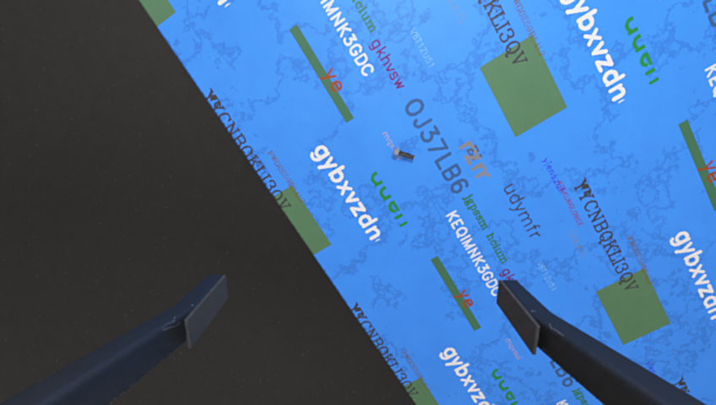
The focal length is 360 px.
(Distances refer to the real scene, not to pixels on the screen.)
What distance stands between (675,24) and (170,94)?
132.7 centimetres

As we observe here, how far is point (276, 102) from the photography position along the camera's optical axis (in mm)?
385

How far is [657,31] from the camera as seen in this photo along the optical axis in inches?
13.97

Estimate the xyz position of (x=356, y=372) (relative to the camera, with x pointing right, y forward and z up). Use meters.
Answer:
(-0.005, 1.477, -0.707)

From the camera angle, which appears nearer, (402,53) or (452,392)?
(402,53)

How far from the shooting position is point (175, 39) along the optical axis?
373 mm

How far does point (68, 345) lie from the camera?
1497 mm

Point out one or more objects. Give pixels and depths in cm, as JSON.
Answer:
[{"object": "bolt", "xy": [402, 153], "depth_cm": 38.5}]

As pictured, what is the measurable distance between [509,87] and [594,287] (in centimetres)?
25.7

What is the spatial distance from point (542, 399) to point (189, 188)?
125.2 centimetres

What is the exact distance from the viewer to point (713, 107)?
0.370 metres

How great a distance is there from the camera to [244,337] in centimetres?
145.7

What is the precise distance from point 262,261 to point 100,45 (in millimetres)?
925

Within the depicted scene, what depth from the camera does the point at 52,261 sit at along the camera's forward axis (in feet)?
4.617

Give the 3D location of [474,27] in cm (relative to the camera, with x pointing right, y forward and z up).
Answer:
(11.8, 36.0, 17.7)

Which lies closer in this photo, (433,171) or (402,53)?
(402,53)

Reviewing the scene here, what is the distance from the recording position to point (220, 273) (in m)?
1.393
